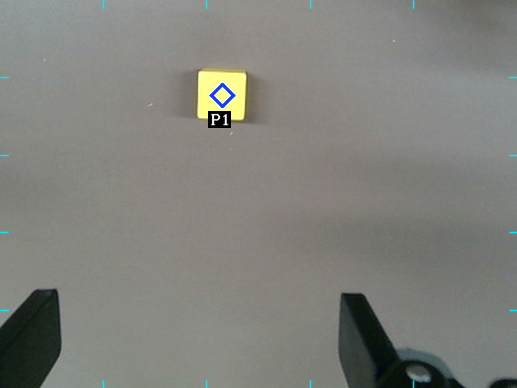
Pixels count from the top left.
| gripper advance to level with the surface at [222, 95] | 35 cm |
